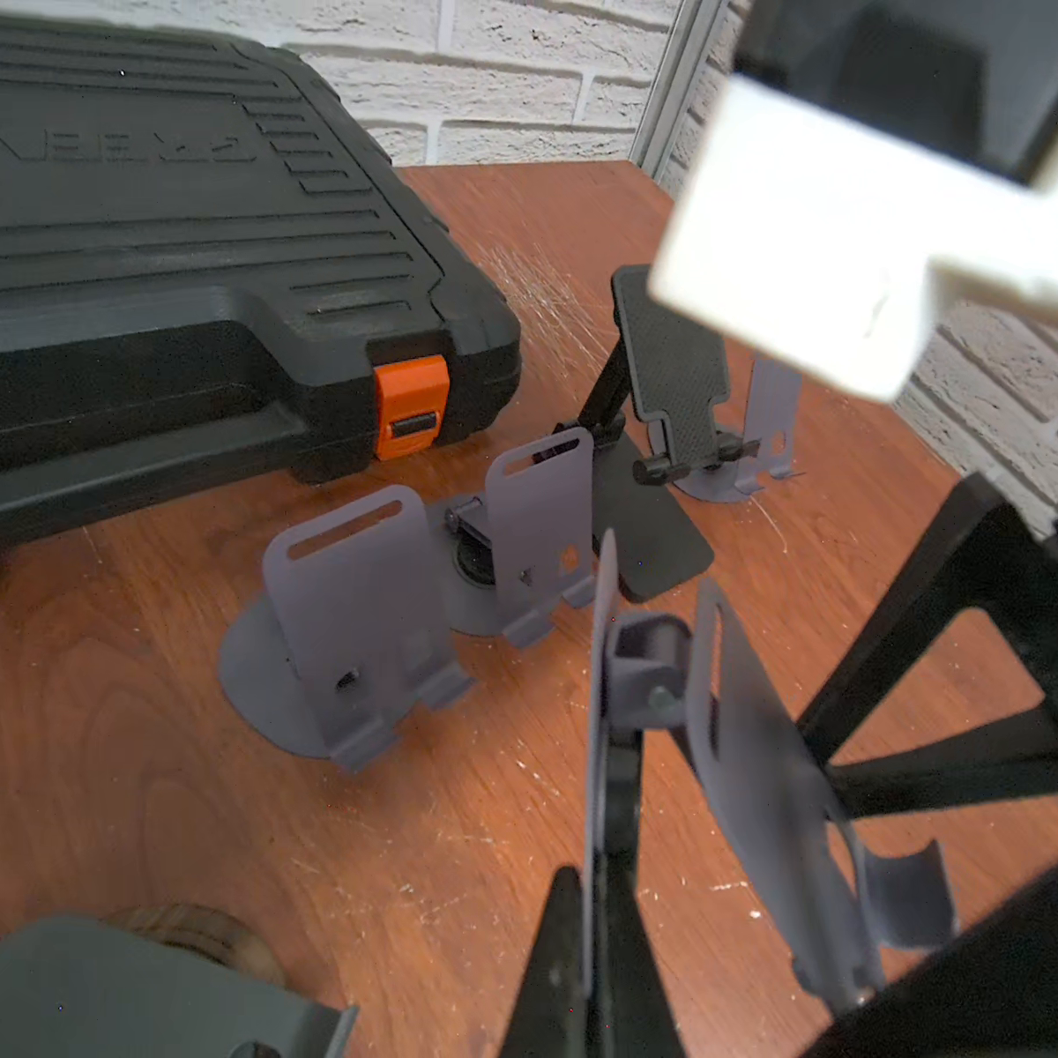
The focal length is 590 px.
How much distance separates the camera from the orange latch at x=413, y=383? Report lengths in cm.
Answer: roughly 28.1 cm
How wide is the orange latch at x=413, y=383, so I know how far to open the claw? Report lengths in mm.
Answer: roughly 32 mm
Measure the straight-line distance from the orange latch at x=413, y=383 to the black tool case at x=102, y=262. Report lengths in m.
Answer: roughly 0.125 m
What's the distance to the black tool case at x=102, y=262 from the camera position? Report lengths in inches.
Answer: roughly 9.4 in
